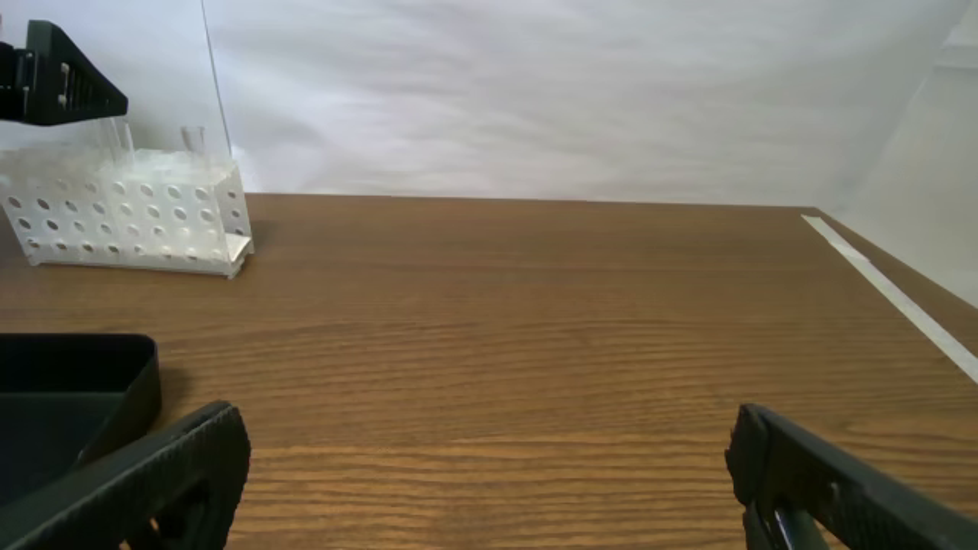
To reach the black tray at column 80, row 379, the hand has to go left.
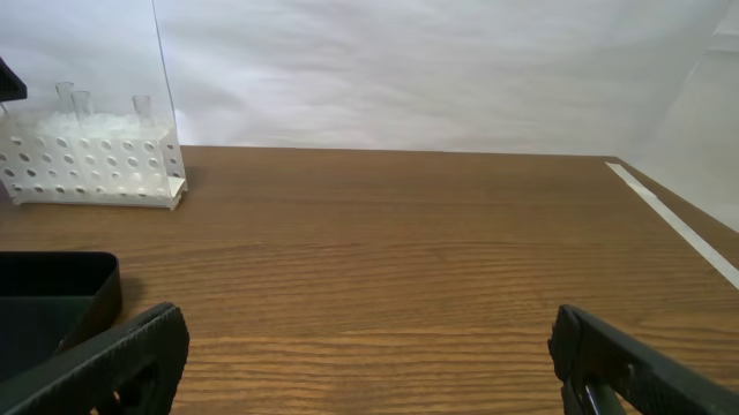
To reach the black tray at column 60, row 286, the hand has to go left.
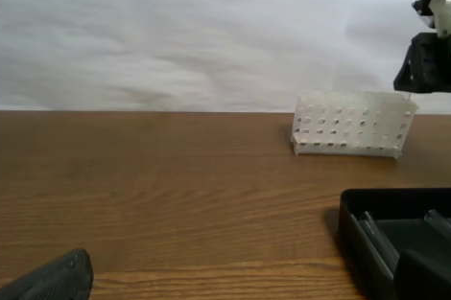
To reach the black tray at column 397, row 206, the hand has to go right.
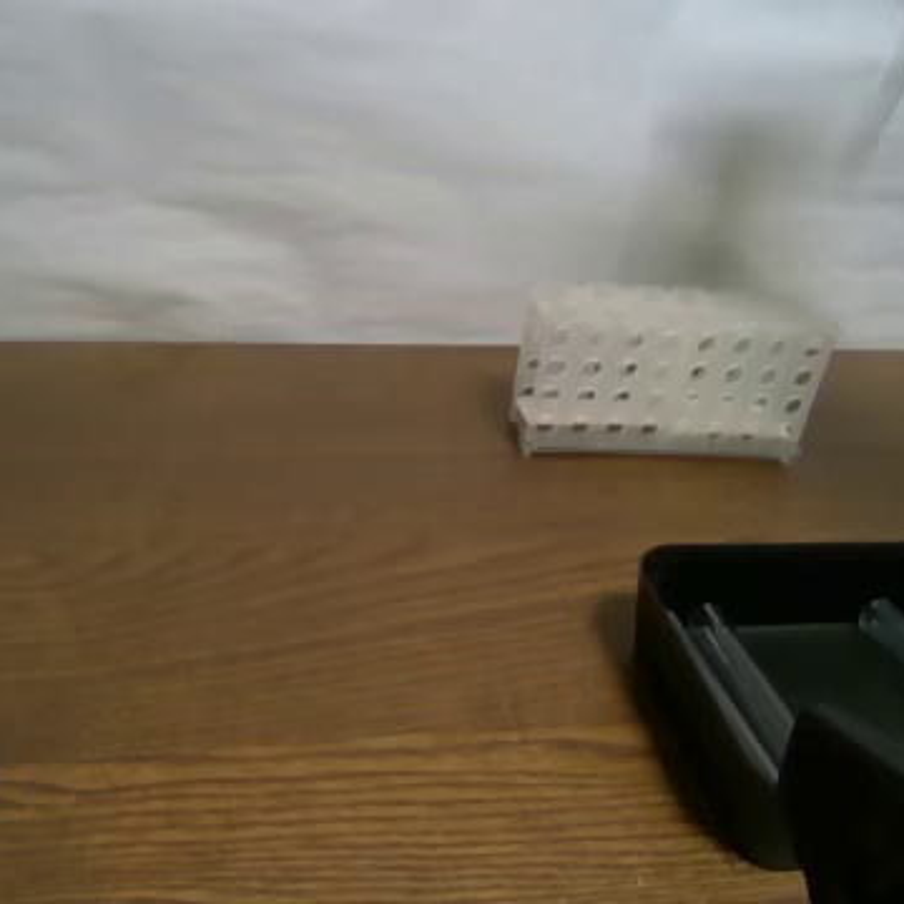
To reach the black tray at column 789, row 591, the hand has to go right.
